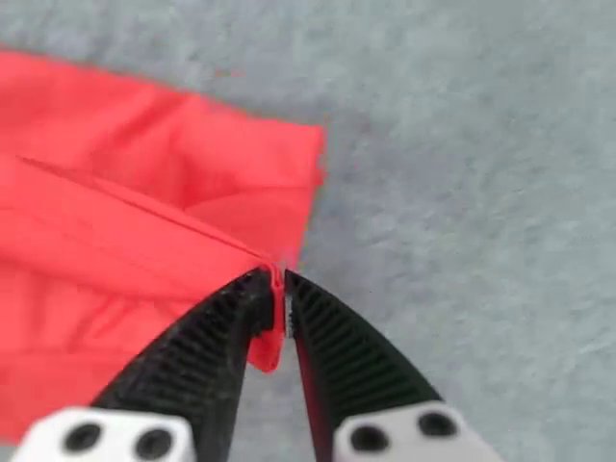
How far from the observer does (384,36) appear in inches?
10.53

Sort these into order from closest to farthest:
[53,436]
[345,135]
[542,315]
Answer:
[53,436], [345,135], [542,315]

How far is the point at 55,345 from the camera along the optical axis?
0.731 ft

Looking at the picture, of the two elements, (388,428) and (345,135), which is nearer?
(388,428)

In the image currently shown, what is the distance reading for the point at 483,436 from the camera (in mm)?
325

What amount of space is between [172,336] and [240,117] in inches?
6.35

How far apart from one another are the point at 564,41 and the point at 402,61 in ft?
0.39

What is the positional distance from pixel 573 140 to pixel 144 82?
0.933 feet

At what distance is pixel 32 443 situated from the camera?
0.07m

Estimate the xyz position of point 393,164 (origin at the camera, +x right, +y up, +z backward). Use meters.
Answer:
(0.058, 0.039, -0.279)

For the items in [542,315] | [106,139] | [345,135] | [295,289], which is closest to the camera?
[295,289]

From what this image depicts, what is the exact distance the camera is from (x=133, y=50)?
0.23 metres

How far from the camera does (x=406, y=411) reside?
79 millimetres

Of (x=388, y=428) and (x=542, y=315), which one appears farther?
(x=542, y=315)

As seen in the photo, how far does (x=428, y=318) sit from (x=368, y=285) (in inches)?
2.03

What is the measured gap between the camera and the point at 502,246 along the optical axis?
306 mm

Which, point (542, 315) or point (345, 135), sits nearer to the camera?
point (345, 135)

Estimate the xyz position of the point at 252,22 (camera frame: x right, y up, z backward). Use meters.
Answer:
(-0.028, 0.114, -0.247)

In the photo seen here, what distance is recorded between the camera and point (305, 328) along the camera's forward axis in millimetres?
110

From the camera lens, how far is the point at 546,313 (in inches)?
12.61

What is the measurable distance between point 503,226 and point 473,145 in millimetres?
61

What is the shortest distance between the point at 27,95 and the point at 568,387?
0.41 meters

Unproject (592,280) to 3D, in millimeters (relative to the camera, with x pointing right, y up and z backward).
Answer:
(214, -41, -325)
